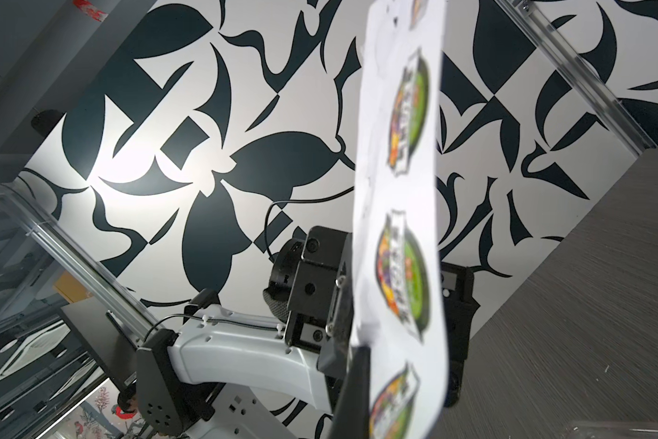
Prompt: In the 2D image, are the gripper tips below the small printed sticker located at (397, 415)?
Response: No.

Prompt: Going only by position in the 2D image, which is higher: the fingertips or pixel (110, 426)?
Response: The fingertips.

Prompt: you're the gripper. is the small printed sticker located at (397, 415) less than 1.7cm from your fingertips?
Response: No.

